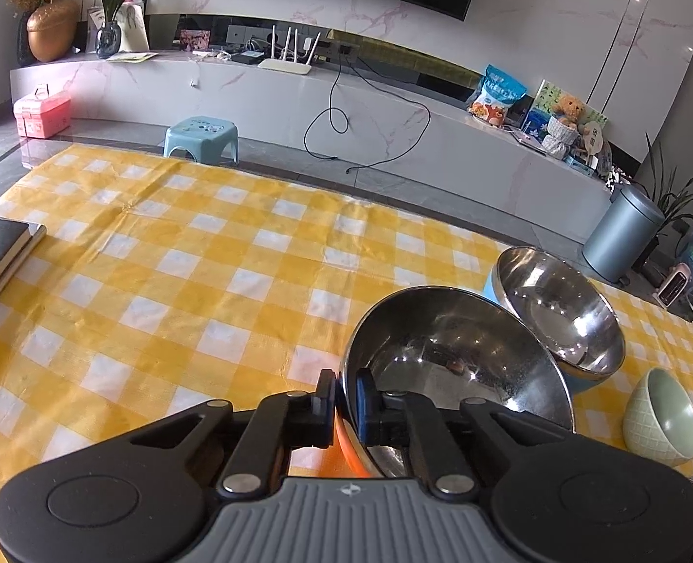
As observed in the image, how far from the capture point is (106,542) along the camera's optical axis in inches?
1.41

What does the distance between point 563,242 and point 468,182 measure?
1.727 ft

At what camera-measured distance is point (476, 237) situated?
397 millimetres

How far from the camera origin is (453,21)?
3.727 ft

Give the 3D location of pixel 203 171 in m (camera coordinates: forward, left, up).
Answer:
(0.368, 0.158, 0.123)

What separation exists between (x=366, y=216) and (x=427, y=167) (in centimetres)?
107.9

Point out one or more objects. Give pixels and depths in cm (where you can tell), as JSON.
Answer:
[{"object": "blue steel-lined bowl", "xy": [557, 312], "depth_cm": 26.1}, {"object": "blue stool", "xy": [202, 135], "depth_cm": 98.7}, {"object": "yellow checked tablecloth", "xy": [202, 283], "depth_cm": 25.5}, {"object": "small pale green bowl", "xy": [665, 414]}]

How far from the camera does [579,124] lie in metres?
1.247

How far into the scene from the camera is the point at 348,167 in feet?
4.386

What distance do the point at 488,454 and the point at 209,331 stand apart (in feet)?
0.649

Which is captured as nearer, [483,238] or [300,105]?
[483,238]

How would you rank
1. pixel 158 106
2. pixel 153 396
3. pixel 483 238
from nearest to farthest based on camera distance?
pixel 153 396 → pixel 483 238 → pixel 158 106

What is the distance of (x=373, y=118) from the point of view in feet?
4.065

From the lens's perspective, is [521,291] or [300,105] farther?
[300,105]

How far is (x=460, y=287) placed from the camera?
1.064ft

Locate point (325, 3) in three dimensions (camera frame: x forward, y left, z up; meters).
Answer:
(1.149, 0.085, 1.125)

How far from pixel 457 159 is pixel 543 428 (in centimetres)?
137.5

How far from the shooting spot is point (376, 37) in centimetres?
123.8
